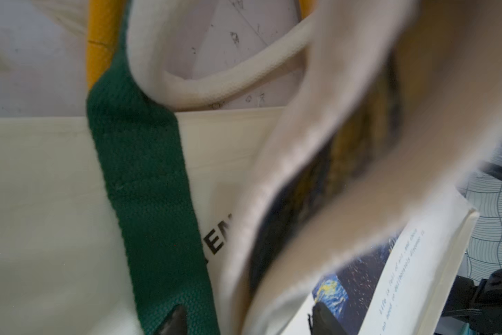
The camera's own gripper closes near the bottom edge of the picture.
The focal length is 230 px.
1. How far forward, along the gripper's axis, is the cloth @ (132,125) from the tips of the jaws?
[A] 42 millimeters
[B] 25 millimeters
A
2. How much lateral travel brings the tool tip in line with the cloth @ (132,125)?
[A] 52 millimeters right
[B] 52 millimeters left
B
